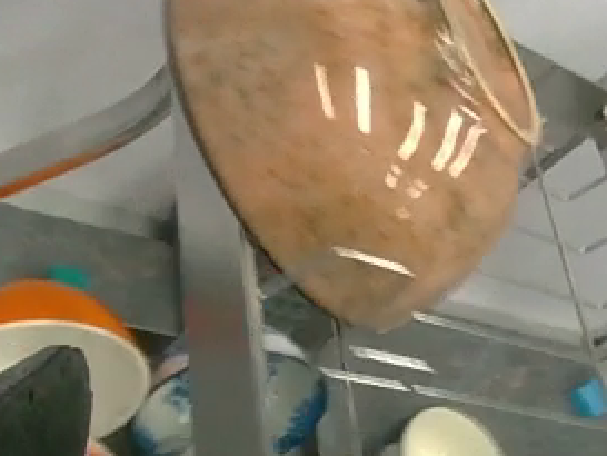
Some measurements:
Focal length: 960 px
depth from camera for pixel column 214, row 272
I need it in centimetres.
That's 25.4cm.
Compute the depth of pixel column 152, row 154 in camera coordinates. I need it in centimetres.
Around 69.9cm.
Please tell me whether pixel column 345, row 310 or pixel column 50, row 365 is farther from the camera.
It's pixel column 345, row 310.
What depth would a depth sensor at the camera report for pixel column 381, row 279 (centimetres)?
The camera is 25.7cm from pixel column 381, row 279.
